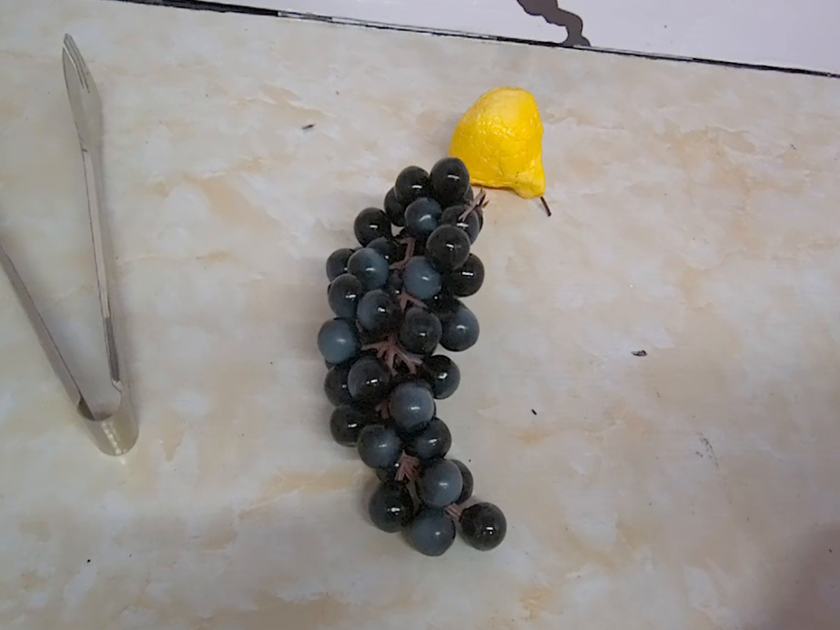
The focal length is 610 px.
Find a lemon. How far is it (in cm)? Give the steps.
Pixel: (495, 139)
Opposite edges: (451, 142), (541, 142)
Size in the image = 541 - 451 = 90 px
Actual size ≈ 5.1 cm
Depth = focal length * actual size / size in the image = 610 * 5.1 / 90 = 34.6 cm
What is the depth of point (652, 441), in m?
0.296
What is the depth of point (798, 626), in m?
0.256
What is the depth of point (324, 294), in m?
0.314
